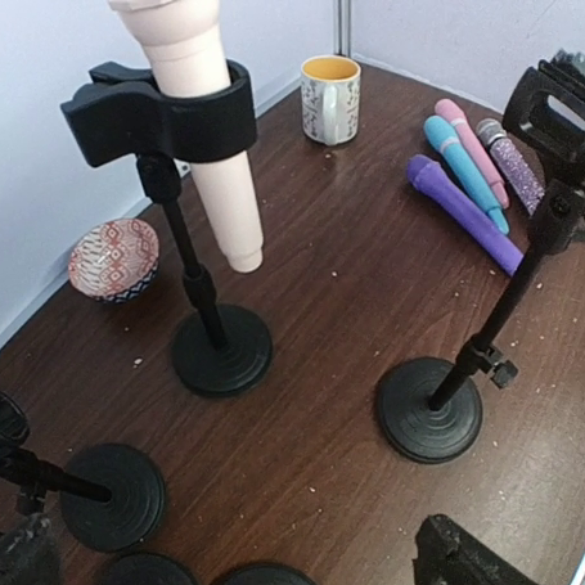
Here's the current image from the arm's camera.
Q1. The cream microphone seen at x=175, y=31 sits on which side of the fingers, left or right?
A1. left

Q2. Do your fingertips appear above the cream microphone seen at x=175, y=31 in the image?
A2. no

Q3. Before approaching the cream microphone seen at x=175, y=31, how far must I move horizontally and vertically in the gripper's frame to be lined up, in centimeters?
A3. left: 2.6 cm, up: 13.3 cm

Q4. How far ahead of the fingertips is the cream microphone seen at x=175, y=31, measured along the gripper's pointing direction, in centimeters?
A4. 11.8 cm

